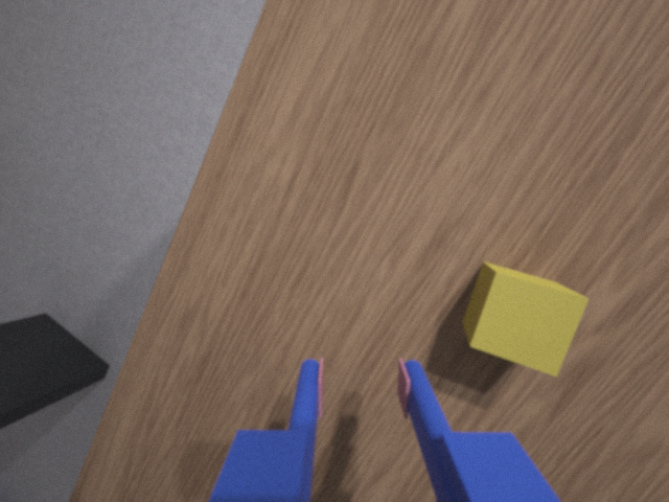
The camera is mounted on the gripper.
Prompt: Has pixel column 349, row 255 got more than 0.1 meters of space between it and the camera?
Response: Yes.

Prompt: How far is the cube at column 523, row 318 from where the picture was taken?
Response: Approximately 0.133 meters.

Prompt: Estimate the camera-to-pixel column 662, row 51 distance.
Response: Approximately 0.139 meters.

